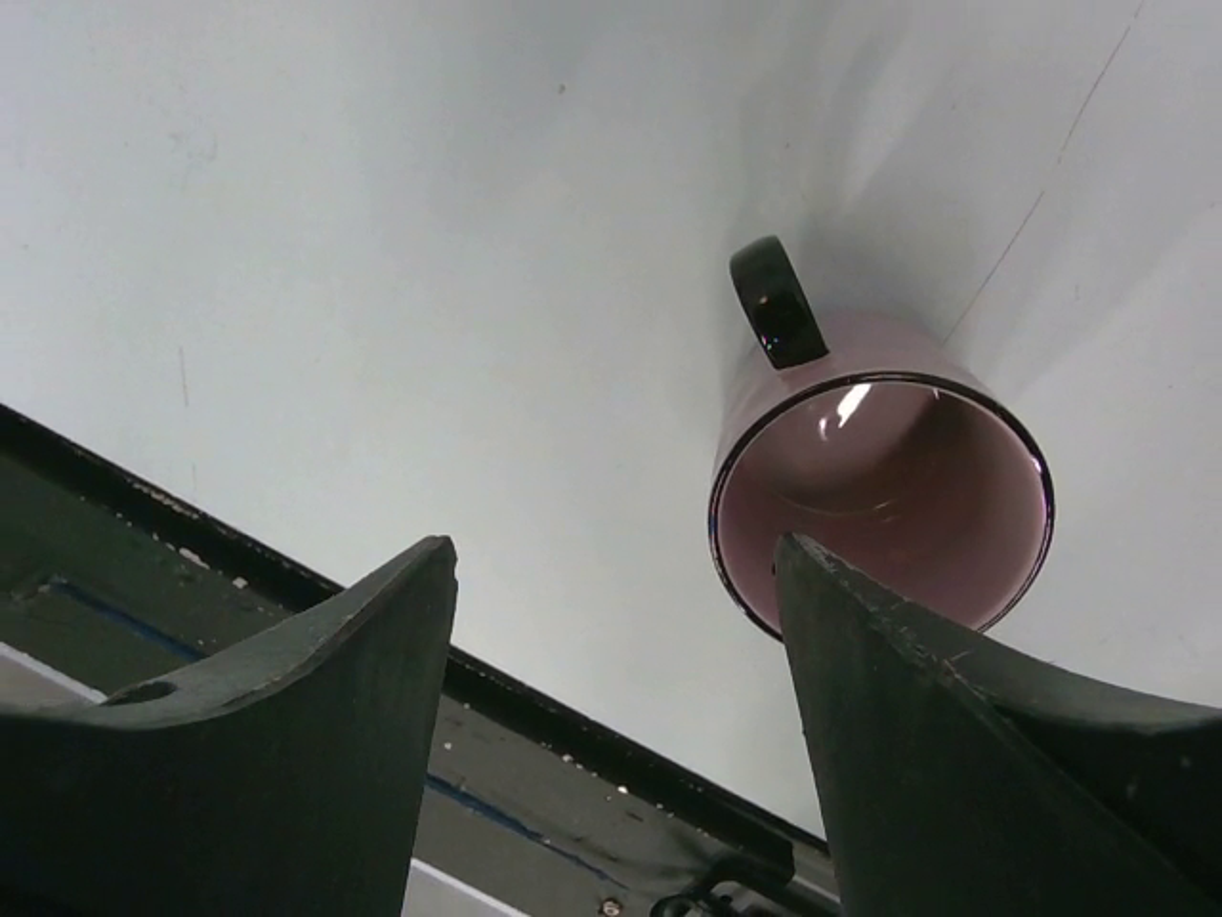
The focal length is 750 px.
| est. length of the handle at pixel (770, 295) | 1.3 inches |
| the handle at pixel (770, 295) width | 0.6 inches |
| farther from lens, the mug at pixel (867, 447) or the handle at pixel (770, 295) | The mug |
